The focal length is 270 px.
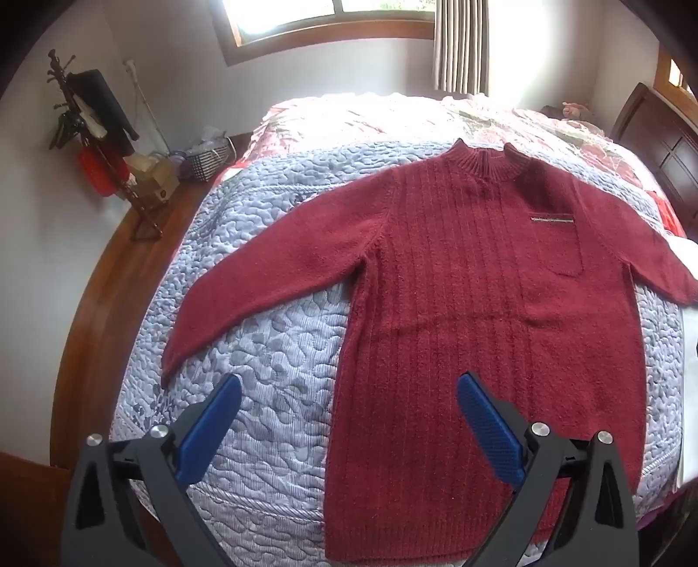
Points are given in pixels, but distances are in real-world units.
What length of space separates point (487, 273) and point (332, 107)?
3.715ft

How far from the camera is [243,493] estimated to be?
0.235 m

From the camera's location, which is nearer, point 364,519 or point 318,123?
point 364,519

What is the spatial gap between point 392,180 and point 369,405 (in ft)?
1.095

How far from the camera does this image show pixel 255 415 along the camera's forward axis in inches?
10.56

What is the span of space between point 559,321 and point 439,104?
1192 millimetres

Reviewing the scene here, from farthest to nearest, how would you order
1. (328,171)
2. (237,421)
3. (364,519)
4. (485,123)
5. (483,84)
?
1. (483,84)
2. (485,123)
3. (328,171)
4. (237,421)
5. (364,519)

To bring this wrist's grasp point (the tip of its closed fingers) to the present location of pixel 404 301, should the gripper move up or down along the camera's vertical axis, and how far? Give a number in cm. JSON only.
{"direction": "up", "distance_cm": 2.9}

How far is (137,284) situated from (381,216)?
1745 millimetres

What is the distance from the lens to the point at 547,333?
0.267 metres

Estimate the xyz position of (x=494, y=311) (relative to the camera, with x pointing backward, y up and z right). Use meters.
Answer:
(-0.293, -0.019, 0.178)

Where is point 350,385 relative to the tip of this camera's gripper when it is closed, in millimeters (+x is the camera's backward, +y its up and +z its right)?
(-143, -61, 2)

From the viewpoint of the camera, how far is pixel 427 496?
218mm

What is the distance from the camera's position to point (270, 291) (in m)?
0.336

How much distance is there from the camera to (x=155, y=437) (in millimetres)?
59

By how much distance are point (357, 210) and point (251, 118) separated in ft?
6.256

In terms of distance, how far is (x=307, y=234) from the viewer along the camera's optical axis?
14.89 inches

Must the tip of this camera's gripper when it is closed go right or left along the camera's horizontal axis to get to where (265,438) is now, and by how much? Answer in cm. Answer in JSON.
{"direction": "left", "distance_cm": 9.5}

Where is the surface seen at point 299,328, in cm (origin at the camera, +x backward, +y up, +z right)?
(-31.7, -3.9, -6.0)

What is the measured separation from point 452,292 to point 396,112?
40.71 inches

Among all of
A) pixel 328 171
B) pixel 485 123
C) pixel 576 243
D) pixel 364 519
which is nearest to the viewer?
pixel 364 519

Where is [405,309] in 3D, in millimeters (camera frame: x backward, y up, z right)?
(-310, -16, 66)

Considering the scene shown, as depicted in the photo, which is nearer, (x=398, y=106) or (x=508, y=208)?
(x=508, y=208)

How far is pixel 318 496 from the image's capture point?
23.4 cm

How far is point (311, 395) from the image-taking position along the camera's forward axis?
279 millimetres

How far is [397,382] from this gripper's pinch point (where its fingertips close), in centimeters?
16.2
